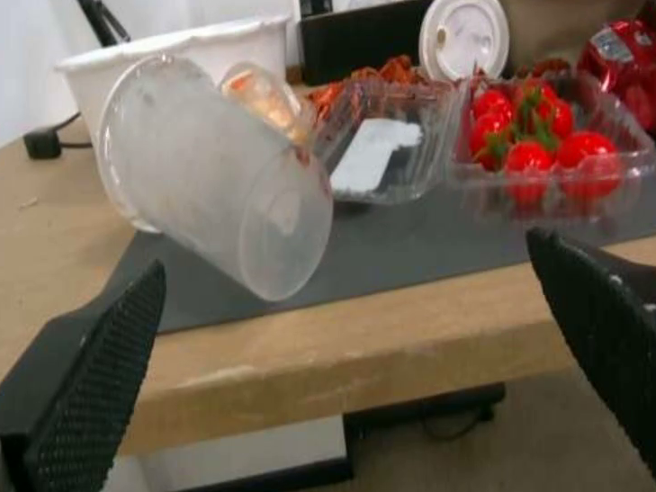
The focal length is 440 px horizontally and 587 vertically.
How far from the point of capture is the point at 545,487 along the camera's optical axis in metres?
1.01

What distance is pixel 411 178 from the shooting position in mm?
276

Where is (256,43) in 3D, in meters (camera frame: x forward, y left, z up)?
(0.362, 0.059, 0.127)

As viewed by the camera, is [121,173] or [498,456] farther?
[498,456]

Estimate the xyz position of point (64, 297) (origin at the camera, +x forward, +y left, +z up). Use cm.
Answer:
(25.5, 15.7, -2.3)

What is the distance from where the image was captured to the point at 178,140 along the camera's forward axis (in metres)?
0.22

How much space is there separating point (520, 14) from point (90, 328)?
462 mm

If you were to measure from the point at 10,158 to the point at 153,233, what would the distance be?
16.72 inches

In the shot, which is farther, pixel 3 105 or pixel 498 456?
pixel 498 456

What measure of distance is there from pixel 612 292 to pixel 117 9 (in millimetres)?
802

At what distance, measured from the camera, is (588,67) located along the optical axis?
1.231 ft

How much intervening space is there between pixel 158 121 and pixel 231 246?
8.0 centimetres

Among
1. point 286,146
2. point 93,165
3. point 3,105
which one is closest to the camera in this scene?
point 286,146

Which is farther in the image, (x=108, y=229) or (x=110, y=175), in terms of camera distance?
(x=108, y=229)

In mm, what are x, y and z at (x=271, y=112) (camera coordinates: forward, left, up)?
(311, 40, 71)

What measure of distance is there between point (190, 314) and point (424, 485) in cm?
97.2

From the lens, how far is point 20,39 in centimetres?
70.3

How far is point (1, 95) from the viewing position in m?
0.73

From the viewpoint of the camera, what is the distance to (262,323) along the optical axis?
8.04 inches

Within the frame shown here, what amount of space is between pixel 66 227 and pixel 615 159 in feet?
1.22

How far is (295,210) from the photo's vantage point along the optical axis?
0.20m

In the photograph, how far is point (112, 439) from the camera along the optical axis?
0.09 metres

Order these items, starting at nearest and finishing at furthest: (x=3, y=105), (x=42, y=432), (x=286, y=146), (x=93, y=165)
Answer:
1. (x=42, y=432)
2. (x=286, y=146)
3. (x=93, y=165)
4. (x=3, y=105)
